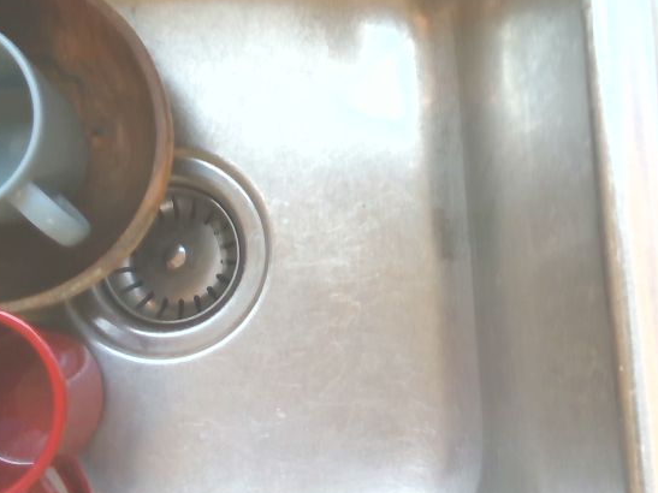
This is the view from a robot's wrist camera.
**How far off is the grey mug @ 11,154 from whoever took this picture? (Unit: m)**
about 0.392 metres

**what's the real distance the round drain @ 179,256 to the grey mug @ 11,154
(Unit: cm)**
about 10.2 centimetres

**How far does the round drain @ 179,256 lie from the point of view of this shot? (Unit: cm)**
about 40.8 centimetres

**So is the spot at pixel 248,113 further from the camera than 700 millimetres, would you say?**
no

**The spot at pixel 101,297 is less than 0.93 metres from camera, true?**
yes

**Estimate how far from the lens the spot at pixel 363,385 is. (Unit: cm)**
about 39.9 centimetres

